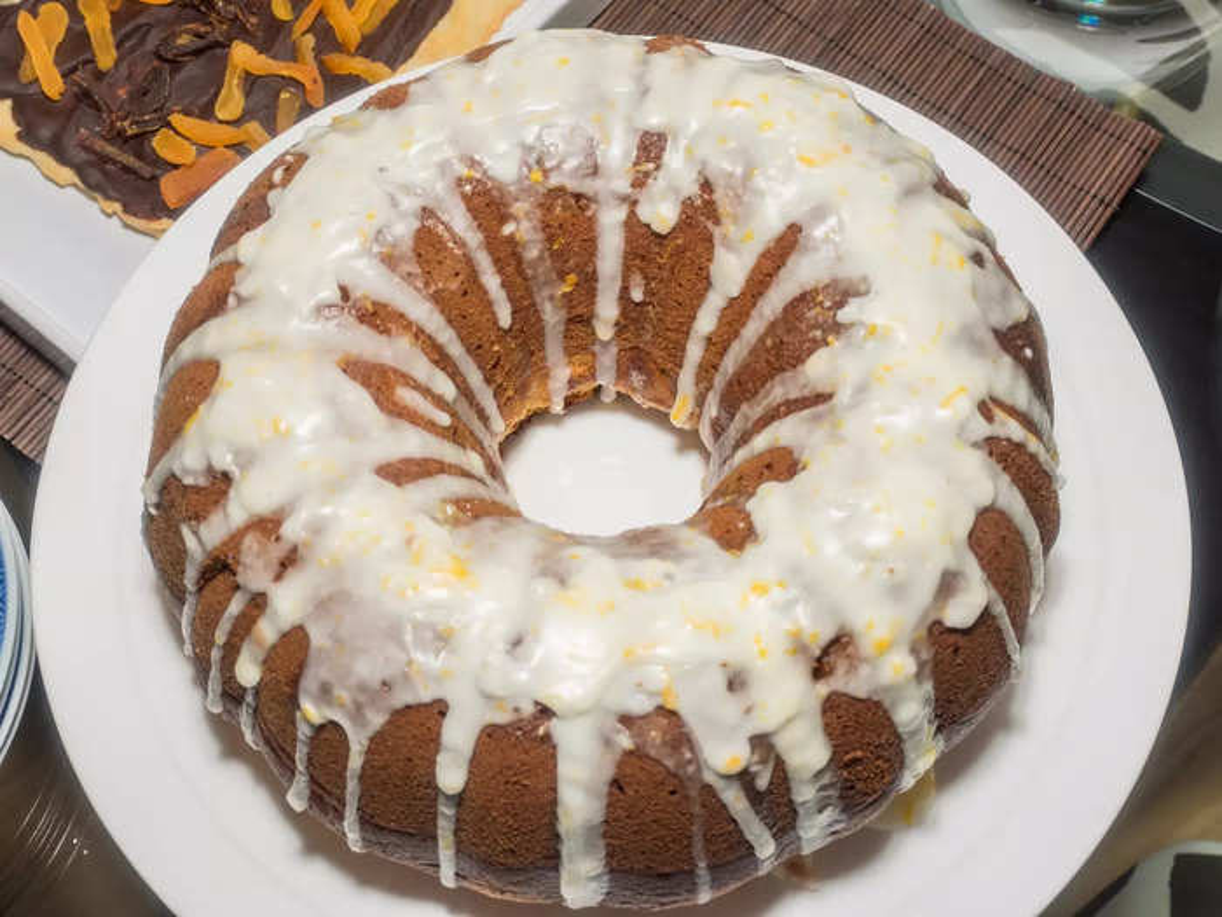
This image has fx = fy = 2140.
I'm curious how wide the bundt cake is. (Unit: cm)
25.0 centimeters
